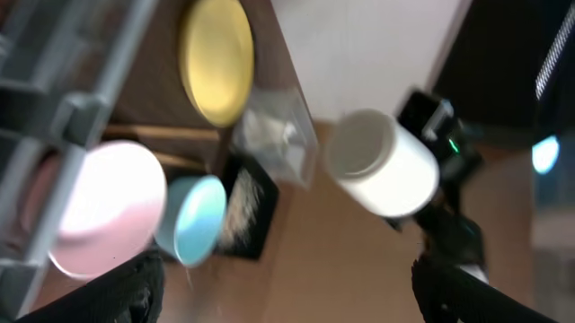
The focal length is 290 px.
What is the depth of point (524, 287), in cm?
85.5
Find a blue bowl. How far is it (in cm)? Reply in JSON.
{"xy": [189, 232], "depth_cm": 43.5}
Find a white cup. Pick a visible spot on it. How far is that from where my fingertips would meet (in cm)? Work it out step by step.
Where the fingertips would meet: at (286, 265), depth: about 9.5 cm
White cup: at (382, 166), depth: about 19.7 cm
Forward = object depth - fingertip depth = 19.7 - 9.5 = 10.2 cm
Right of the fingertips: about 6.3 cm
Down from the fingertips: about -3.1 cm
Straight-line distance = sqrt(forward^2 + right^2 + down^2) = sqrt(10.2^2 + 6.3^2 + (-3.1)^2) = 12.4 cm
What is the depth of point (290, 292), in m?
0.838
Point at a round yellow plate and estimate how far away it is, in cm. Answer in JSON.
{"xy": [216, 50], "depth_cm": 43.2}
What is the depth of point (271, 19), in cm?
60.1
